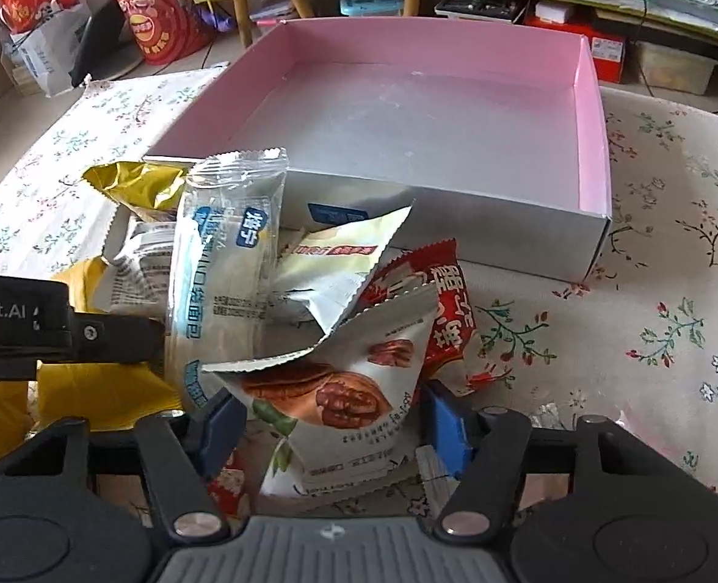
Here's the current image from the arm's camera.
Q1. depth of the empty pink box @ x=433, y=116
A1. 11.6 in

Q2. Say whether the white walnut packet @ x=353, y=397 is located less than 9 in from the camera that shot this.
A2. yes

Q3. Camera distance of the blue label @ x=225, y=268?
A3. 7.0 in

Q4. Do you think the surface at x=443, y=144 or the surface at x=232, y=375 is closer to the camera?
A4. the surface at x=232, y=375

Q5. depth check: the surface at x=218, y=306 vs the surface at x=105, y=461, which is farther
A5. the surface at x=218, y=306

Q6. camera-to-surface at x=381, y=1 minus camera-to-surface at x=717, y=281?
A6. 28.1 in

Q7. Camera-to-surface at x=375, y=79 range?
A7. 13.0 in

